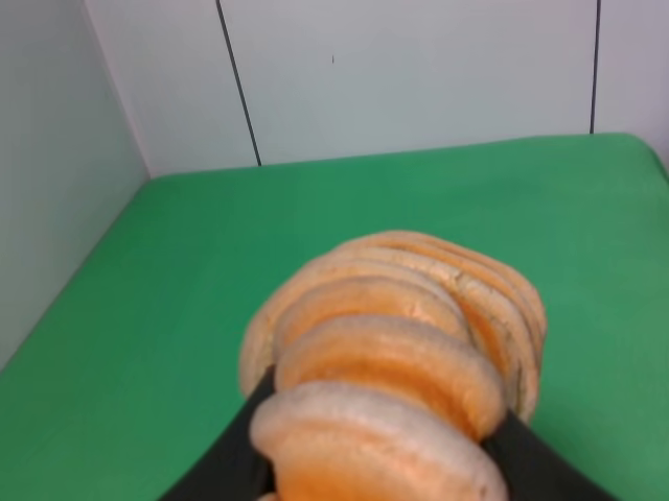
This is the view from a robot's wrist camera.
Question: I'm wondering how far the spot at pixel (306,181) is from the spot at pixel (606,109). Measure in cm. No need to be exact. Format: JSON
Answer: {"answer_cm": 24}

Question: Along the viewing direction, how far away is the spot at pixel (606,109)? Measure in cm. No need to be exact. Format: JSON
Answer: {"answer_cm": 50}

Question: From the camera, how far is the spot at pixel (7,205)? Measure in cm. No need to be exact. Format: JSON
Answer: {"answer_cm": 42}

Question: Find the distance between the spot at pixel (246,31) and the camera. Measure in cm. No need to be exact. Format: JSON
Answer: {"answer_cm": 51}

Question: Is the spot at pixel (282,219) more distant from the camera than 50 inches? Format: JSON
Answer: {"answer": false}

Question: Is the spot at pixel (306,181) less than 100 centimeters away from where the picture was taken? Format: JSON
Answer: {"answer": true}

